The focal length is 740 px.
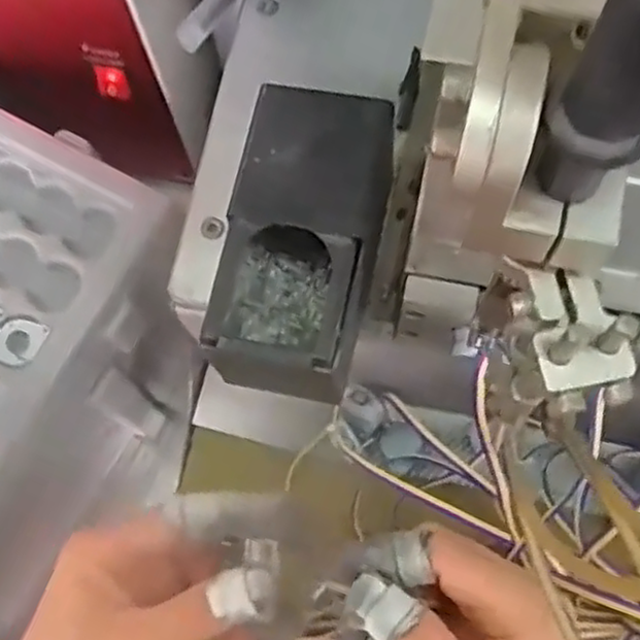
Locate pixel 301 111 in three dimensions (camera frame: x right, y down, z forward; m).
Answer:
(-0.007, -0.079, 0.295)

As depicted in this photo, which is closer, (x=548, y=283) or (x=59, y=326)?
(x=548, y=283)

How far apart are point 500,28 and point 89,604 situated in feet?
0.696

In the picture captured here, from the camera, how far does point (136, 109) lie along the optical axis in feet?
1.947

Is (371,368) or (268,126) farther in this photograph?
(371,368)

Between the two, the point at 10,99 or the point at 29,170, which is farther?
the point at 10,99

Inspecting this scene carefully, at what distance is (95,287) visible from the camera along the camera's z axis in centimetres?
38.8

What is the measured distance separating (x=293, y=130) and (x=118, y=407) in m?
0.213

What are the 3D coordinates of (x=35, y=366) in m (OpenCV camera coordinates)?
(-0.147, 0.024, 0.378)

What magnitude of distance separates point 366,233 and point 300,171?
0.035 meters

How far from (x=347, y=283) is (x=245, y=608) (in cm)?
12.5

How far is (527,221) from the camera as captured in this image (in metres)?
0.170

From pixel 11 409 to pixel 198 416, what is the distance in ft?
0.347

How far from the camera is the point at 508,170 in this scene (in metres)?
0.152

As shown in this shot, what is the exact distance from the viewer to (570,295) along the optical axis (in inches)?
7.39

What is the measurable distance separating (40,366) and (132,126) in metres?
0.286

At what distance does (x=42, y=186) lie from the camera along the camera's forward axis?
422mm

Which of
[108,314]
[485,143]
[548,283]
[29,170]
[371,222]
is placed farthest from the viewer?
[29,170]

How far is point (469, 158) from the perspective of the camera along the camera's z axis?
0.151 m

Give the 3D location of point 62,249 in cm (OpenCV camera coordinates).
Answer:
(-14.0, -3.7, 40.5)

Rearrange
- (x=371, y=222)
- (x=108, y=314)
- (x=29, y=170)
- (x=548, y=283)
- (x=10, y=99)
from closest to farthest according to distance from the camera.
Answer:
(x=548, y=283) → (x=371, y=222) → (x=108, y=314) → (x=29, y=170) → (x=10, y=99)

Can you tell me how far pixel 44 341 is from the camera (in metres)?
0.385

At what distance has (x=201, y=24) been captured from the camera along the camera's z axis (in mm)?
395
